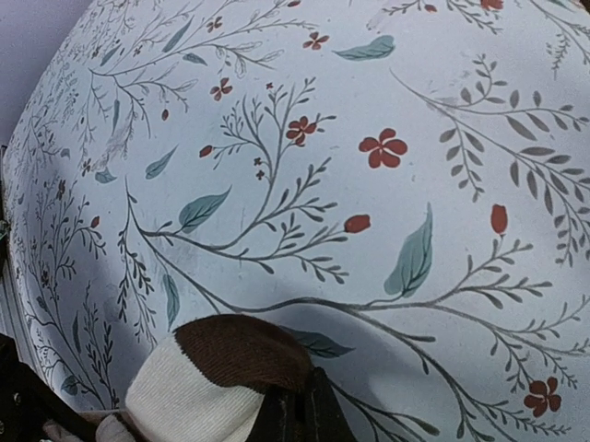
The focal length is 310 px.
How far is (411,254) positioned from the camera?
0.320ft

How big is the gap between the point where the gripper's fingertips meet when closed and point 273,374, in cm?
1.5

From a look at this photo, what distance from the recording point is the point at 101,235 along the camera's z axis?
171 millimetres

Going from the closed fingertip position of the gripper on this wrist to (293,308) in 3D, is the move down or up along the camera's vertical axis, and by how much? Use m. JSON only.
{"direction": "up", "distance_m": 0.020}

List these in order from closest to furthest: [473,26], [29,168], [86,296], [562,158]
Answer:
[562,158]
[473,26]
[86,296]
[29,168]

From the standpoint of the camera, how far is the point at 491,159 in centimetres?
9.2

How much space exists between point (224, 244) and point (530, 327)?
0.389 feet

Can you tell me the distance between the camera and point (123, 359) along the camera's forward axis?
0.14 m

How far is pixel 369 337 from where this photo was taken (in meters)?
0.10

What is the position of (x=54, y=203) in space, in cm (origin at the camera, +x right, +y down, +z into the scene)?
(-20.8, -1.3, 21.6)

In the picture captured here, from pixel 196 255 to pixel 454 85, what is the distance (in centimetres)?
12.8

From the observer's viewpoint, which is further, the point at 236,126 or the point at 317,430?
the point at 236,126

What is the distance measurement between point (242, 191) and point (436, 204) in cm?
7.7

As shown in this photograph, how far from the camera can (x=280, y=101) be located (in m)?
0.13

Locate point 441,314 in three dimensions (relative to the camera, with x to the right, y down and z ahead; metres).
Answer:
(0.046, 0.030, 0.089)

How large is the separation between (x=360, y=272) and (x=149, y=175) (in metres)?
0.12

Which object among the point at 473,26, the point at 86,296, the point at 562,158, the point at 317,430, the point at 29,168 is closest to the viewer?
the point at 317,430

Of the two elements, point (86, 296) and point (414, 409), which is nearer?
point (414, 409)

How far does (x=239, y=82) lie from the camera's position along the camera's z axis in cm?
14.8

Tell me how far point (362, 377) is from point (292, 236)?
0.186ft

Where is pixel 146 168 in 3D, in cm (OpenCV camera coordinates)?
(-8.5, -2.8, 16.3)

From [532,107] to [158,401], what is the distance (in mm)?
173

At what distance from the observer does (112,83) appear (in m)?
0.21

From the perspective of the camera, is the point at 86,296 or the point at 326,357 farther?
the point at 86,296

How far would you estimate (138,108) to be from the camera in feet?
0.60

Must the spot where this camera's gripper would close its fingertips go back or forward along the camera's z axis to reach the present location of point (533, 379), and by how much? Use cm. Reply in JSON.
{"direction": "back", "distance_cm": 2.2}

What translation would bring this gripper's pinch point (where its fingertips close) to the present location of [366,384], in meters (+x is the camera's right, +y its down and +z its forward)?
(0.022, 0.003, 0.000)
